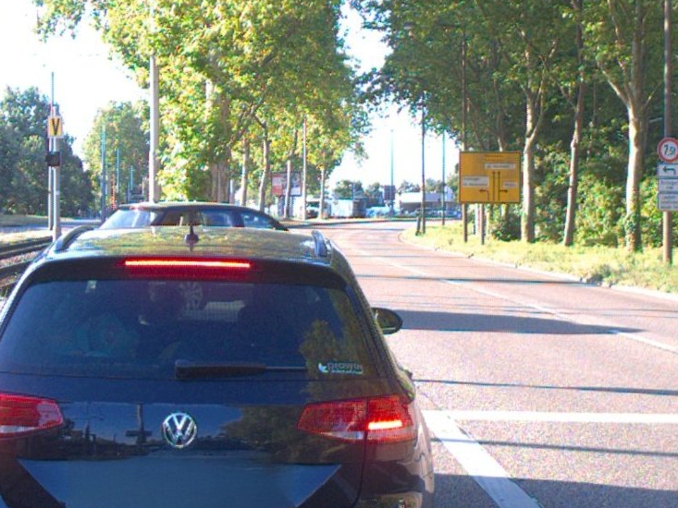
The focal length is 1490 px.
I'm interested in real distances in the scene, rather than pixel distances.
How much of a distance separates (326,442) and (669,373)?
36.2 ft

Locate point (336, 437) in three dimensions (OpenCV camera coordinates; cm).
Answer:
(-1, 55, 477)

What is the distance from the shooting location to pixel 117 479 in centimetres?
477

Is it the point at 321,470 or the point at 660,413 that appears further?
the point at 660,413

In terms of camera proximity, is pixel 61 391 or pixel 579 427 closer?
pixel 61 391

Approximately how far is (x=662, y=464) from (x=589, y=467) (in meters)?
0.52

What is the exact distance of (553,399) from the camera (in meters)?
12.9

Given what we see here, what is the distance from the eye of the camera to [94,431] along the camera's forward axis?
15.5 ft

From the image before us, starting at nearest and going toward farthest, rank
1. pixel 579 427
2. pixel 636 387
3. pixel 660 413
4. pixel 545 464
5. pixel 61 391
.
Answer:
pixel 61 391 < pixel 545 464 < pixel 579 427 < pixel 660 413 < pixel 636 387

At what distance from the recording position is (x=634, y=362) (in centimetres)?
1643

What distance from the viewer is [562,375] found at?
1485cm

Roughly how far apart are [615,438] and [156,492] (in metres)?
6.53

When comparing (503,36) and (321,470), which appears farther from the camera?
(503,36)

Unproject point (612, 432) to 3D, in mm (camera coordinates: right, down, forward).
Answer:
(1969, 1229, 10925)

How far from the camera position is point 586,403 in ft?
41.5

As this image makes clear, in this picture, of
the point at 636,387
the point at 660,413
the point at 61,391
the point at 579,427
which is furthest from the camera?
the point at 636,387

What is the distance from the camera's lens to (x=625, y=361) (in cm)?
1654

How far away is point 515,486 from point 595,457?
1.24 m

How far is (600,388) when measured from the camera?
45.0 feet

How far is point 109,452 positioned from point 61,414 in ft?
0.65

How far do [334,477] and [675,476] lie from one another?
4980 mm

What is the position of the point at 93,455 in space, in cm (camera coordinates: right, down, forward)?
(-77, 60, 467)

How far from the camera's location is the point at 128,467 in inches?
182
